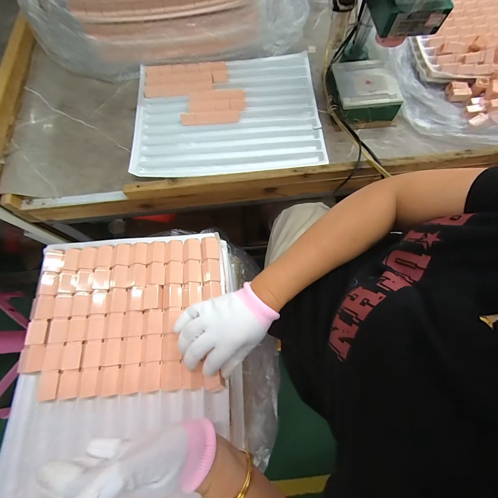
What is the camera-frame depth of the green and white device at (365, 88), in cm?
51.5
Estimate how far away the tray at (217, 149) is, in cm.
52.6
